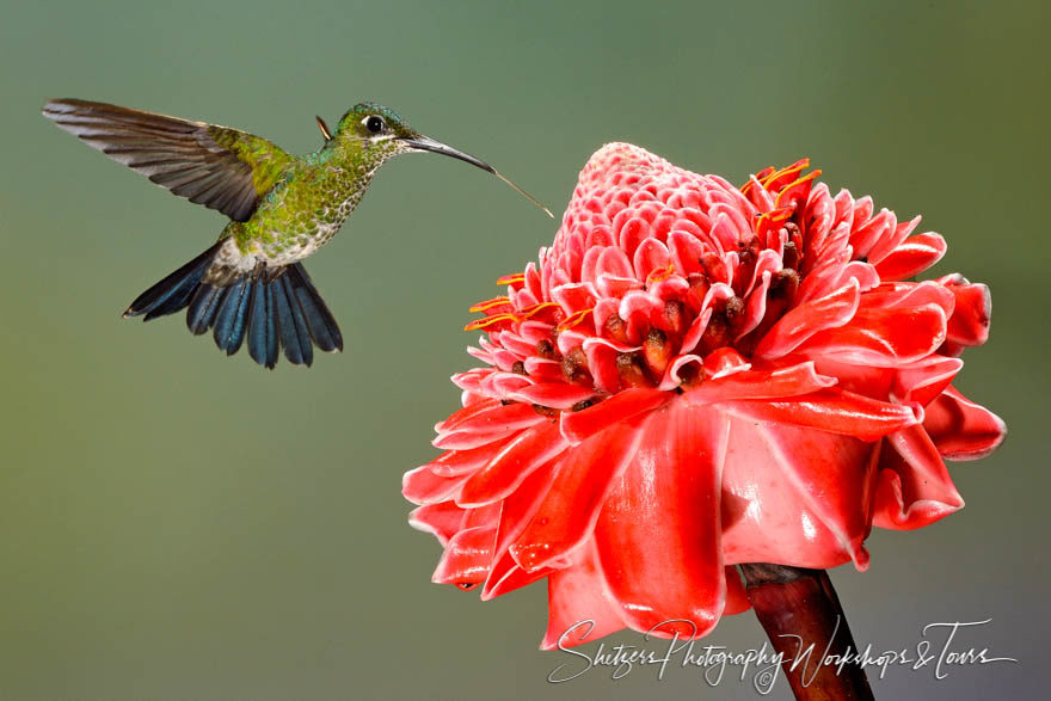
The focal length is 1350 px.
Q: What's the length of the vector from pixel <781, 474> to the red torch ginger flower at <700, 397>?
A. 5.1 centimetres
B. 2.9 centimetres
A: B.
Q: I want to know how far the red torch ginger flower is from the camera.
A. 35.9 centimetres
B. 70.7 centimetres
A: A.
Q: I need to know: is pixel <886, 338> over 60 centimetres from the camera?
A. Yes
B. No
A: B.
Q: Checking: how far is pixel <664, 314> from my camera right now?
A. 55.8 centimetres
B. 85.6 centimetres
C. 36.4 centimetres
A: C.
